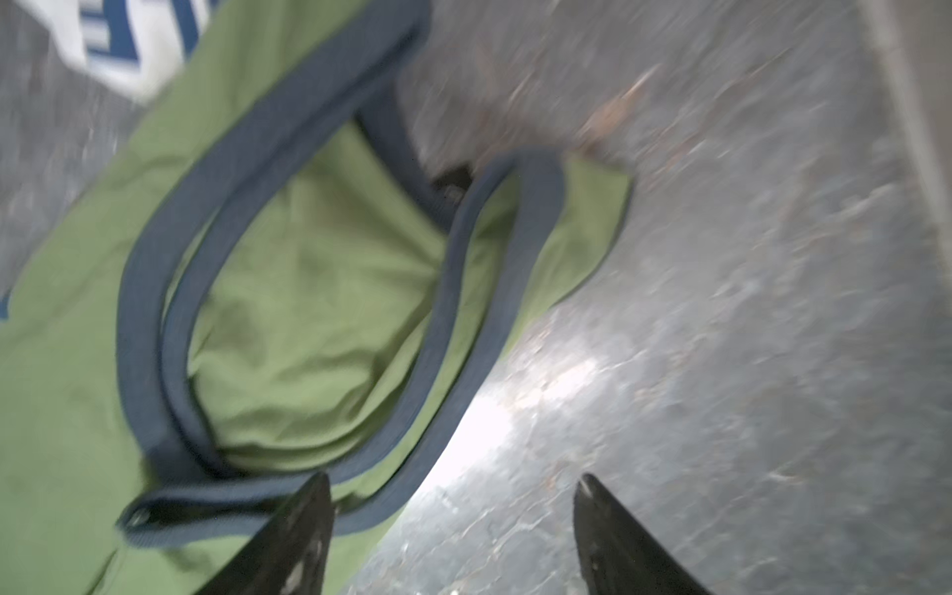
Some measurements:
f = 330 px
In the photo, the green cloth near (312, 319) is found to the left of the gripper.
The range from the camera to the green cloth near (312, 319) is 16 centimetres.
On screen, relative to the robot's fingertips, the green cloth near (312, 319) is higher.
